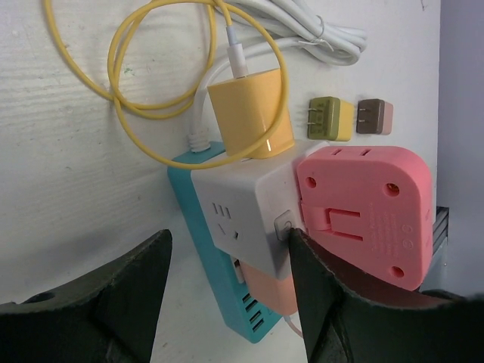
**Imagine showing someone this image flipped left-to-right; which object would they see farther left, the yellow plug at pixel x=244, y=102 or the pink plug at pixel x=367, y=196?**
the pink plug

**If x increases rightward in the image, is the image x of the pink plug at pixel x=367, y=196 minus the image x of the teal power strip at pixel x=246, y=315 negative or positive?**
positive

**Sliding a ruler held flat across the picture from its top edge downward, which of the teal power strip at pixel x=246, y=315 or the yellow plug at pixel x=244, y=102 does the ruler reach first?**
the yellow plug

